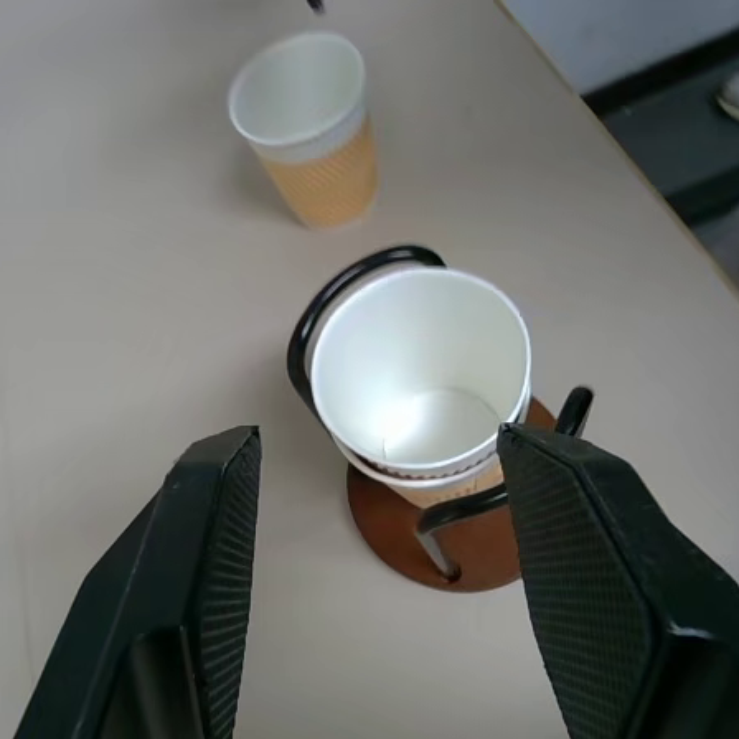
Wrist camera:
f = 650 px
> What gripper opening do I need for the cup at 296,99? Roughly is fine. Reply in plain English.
The physical width of the cup at 296,99 comes out to 6 cm.
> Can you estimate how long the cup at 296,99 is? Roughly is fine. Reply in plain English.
Measured end to end, the cup at 296,99 is approximately 10 cm.
